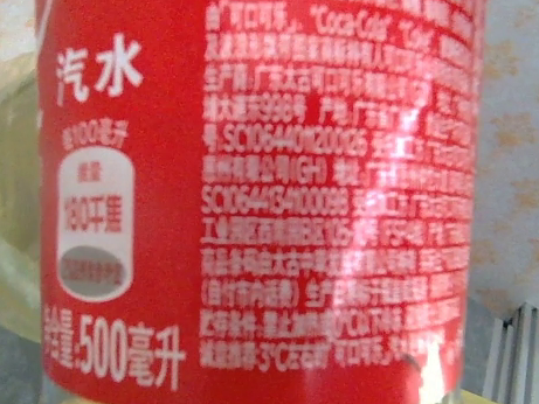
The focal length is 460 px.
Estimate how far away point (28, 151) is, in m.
0.301
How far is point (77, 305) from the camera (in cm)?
6.0
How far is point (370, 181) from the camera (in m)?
0.055
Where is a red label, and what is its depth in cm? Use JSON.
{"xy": [258, 106], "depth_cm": 5.2}
